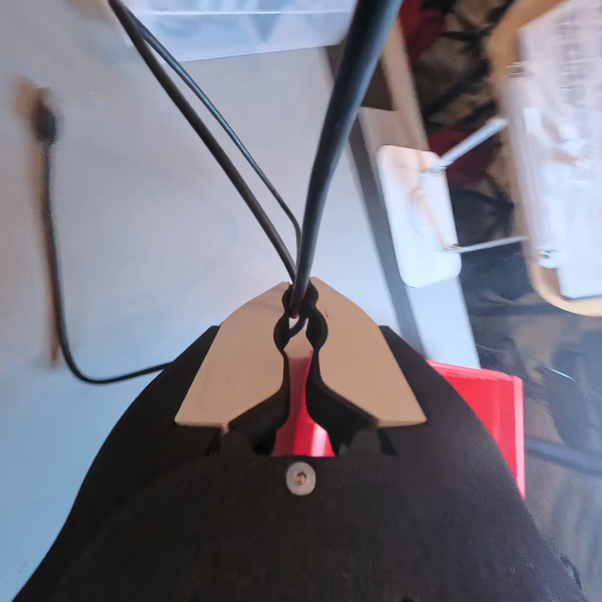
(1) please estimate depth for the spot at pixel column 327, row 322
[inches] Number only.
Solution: 3.8
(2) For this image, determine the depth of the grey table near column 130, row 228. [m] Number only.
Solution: 0.212
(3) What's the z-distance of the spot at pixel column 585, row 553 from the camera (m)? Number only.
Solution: 2.672
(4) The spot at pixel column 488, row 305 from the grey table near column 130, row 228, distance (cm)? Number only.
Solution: 221.7
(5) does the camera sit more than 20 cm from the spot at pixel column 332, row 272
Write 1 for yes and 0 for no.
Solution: 1
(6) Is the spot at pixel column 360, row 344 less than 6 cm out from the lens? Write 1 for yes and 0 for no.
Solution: 0
